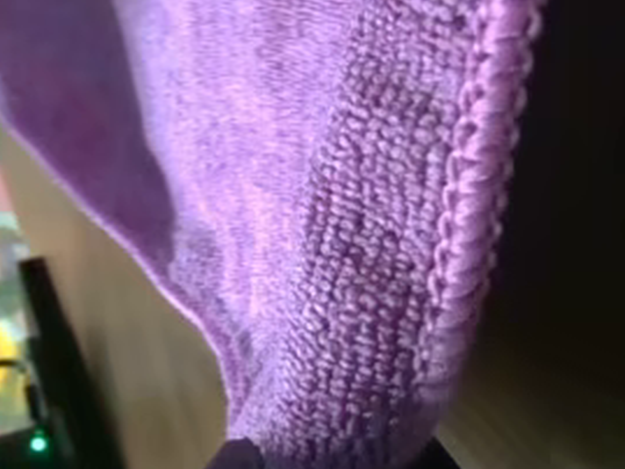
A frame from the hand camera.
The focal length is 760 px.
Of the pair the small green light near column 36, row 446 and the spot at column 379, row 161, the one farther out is the small green light near column 36, row 446.
